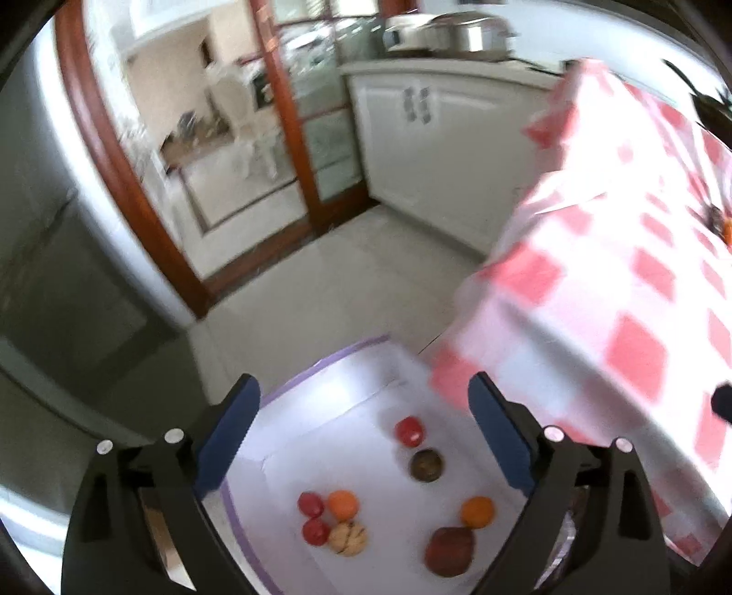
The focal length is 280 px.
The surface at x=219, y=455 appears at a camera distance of 7 cm.
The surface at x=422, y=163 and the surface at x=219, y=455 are 111 cm apart.
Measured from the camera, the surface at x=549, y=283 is 17 cm away.
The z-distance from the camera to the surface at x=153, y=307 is 99 cm.
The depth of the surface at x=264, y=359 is 100 cm.
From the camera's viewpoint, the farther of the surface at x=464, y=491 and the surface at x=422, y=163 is the surface at x=422, y=163.
